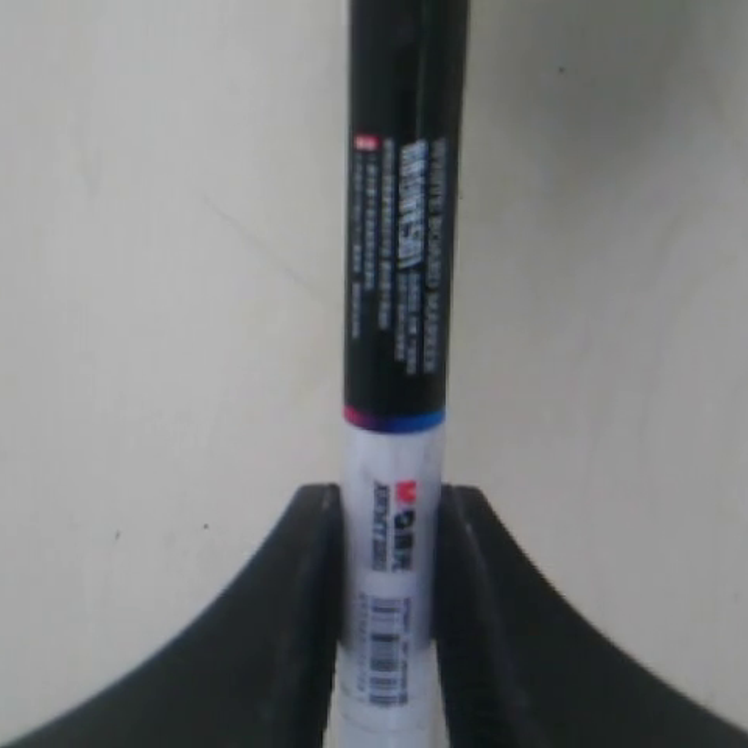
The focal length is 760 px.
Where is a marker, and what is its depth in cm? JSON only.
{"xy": [407, 42], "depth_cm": 8.4}
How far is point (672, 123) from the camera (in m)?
0.118
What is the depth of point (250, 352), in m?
0.163
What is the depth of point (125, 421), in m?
0.183
